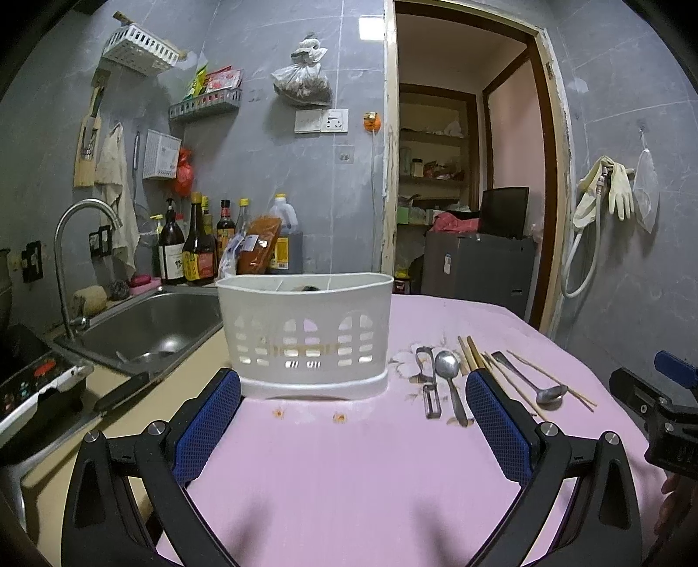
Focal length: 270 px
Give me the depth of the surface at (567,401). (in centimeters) 23.1 centimeters.
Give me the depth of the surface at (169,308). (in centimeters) 62.9 centimeters.
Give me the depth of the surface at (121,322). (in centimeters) 47.5 centimeters.
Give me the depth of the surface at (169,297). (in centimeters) 62.9 centimeters.
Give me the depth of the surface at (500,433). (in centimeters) 7.0 centimeters.
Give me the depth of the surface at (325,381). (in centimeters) 27.5 centimeters.
